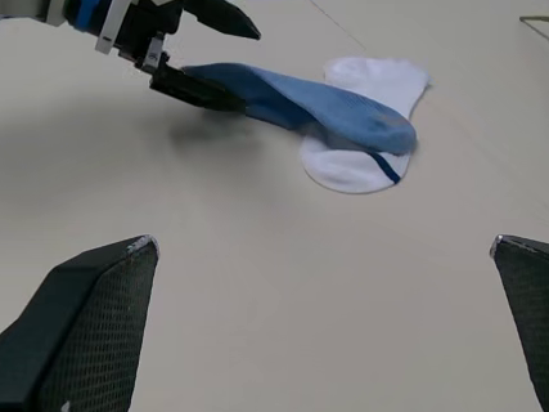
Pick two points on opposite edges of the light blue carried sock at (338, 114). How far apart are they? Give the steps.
True span ≈ 15.8 cm
Endpoints: (223, 86), (416, 134)
Span in pixels = √((416 − 223)² + (134 − 86)²) = 199 px
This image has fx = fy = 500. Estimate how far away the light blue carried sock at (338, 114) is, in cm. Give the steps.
Distance = focal length × true span ÷ span in pixels = 500 × 15.8 ÷ 199 = 39.7 cm
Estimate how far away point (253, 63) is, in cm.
50.5
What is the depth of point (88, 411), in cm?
6.8
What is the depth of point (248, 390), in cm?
22.5
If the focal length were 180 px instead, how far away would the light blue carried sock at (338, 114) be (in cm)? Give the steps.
Distance = focal length × true span ÷ span in pixels = 180 × 15.8 ÷ 199 = 14.3 cm
